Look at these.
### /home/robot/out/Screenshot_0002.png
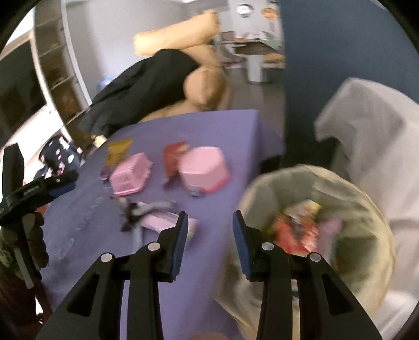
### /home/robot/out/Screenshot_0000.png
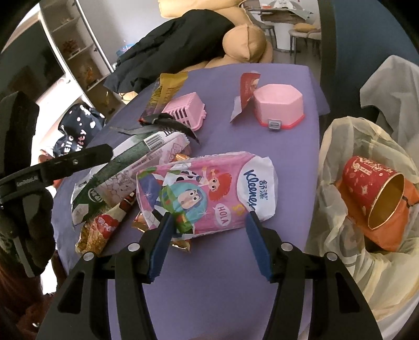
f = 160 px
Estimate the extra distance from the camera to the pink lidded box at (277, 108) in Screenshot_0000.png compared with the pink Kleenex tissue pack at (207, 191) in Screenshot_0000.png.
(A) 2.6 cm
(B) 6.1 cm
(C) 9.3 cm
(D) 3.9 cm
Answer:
(D)
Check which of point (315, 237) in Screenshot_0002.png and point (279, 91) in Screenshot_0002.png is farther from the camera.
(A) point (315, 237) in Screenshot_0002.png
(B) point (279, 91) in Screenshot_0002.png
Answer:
(B)
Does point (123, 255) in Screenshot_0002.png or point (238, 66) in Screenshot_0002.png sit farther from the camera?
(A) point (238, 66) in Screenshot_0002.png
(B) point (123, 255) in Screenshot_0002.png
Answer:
(A)
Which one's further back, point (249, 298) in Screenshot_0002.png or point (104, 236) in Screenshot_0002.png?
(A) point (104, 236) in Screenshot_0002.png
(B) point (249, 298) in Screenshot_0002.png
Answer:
(A)
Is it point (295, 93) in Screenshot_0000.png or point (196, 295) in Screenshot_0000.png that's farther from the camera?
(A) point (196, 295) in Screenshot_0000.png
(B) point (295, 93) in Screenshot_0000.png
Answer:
(B)
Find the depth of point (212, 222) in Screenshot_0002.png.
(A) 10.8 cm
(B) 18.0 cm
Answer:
(B)
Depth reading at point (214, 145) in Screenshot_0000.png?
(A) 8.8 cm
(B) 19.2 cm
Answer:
(B)
